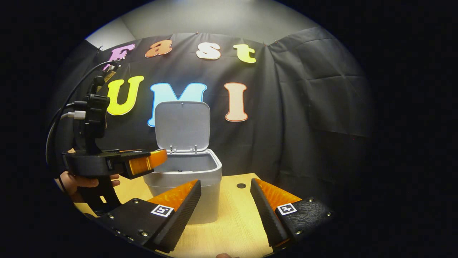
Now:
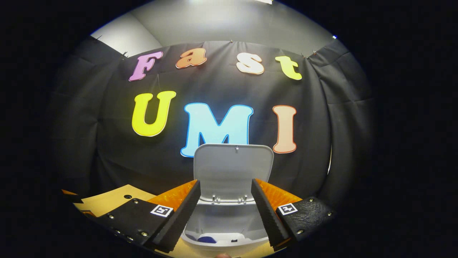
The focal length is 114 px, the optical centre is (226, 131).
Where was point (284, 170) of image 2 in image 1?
[238, 137]
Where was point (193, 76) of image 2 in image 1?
[159, 63]
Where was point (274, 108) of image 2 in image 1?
[225, 85]
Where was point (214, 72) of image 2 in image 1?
[177, 59]
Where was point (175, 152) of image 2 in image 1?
[143, 124]
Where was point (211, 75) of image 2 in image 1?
[174, 61]
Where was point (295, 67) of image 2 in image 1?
[251, 53]
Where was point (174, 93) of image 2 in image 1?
[142, 77]
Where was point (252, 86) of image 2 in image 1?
[207, 69]
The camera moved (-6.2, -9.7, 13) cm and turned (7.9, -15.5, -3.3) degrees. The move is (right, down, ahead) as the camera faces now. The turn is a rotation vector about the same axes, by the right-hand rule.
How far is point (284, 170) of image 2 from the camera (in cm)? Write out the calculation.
Same point in image 1: (238, 137)
Lens distortion: too large to triangulate
Depth ≈ 55.3 cm
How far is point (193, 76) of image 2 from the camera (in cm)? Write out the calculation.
Same point in image 1: (159, 63)
Lens distortion: too large to triangulate
Depth ≈ 57.5 cm
